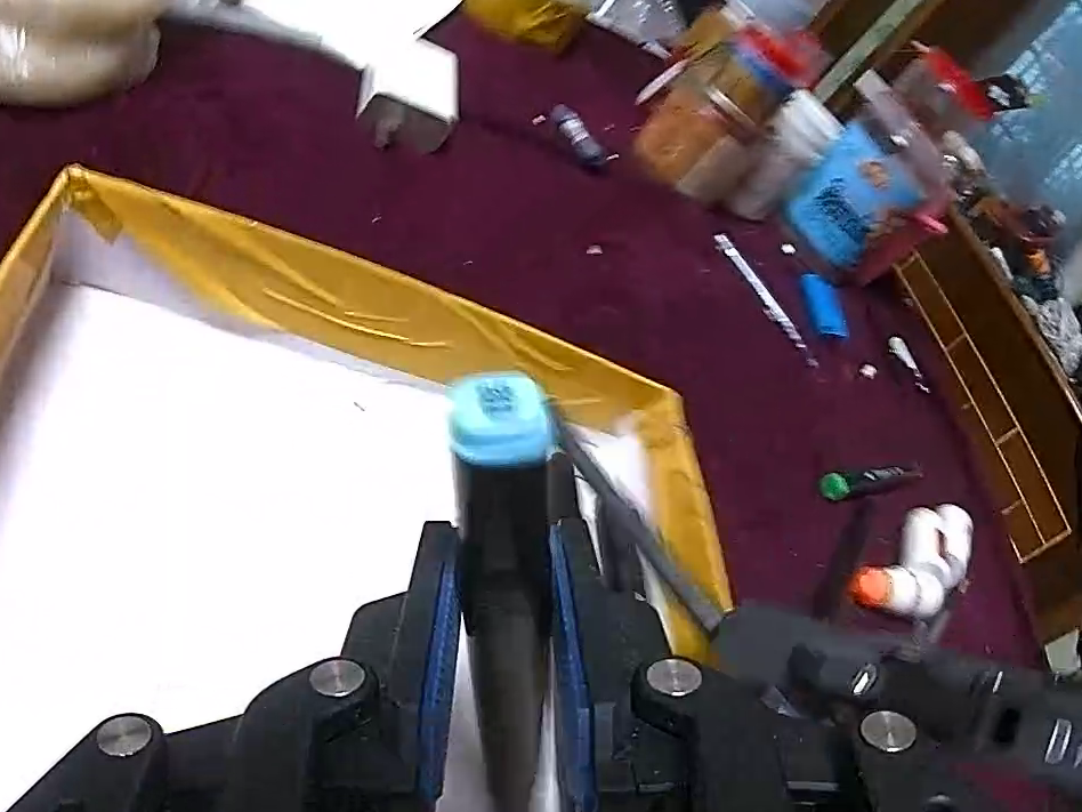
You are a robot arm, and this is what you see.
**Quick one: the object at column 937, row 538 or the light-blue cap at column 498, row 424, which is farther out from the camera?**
The object at column 937, row 538

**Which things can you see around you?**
I can see a tray, a marker, some white bottle-like objects, several containers and the object in my gripper.

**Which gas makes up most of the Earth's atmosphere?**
Nitrogen

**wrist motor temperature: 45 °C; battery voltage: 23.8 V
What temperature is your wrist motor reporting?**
45 °C

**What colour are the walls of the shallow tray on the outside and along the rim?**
Golden yellow

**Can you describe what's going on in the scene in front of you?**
My gripper is holding a dark, upright object over a shallow tray with a white inside. The tray sits on a cloth-like surface with small items scattered around it. Containers are clustered in the background, and parts of the picture are blurred.

